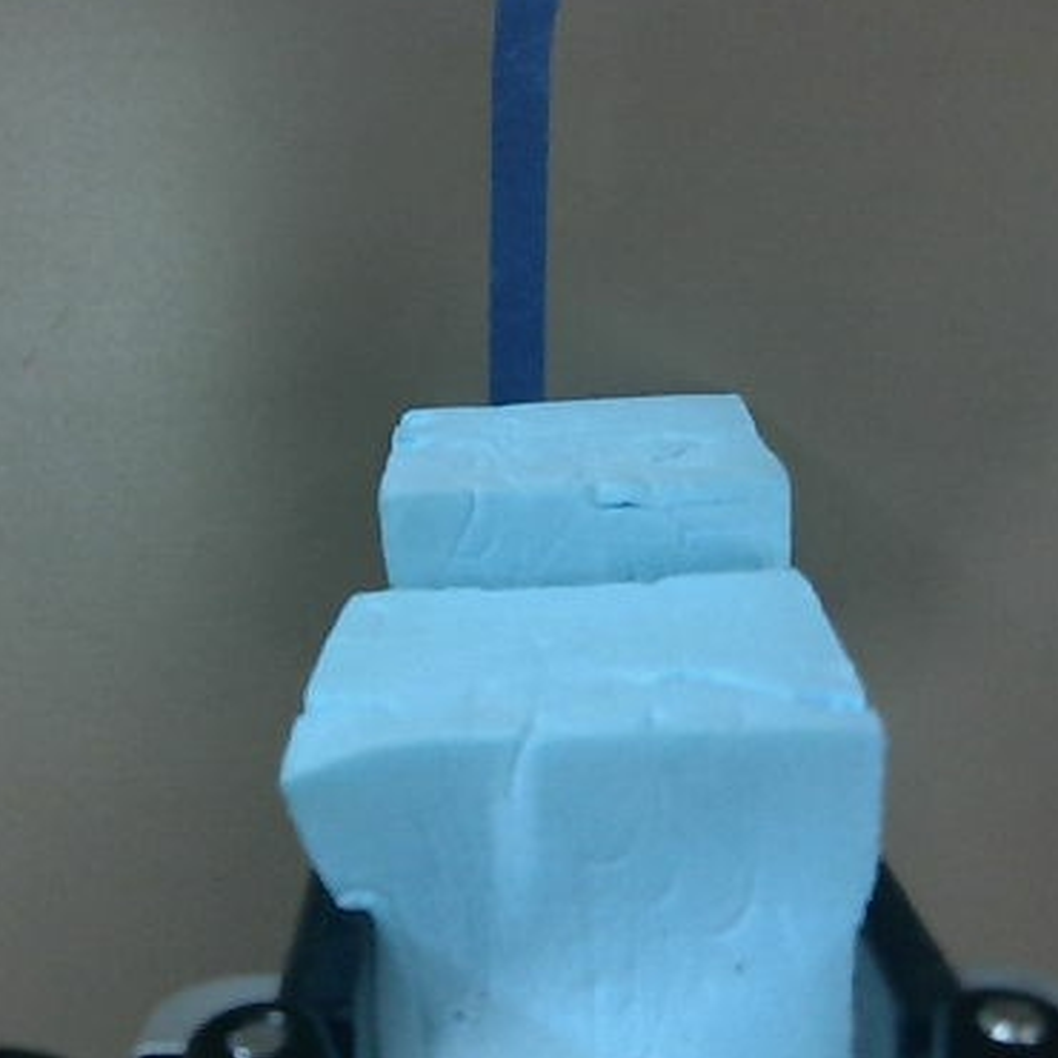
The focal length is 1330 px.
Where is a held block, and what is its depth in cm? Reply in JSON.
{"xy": [584, 833], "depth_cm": 13.1}
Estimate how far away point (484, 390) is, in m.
0.242
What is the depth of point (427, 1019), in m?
0.136
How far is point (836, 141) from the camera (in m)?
0.229
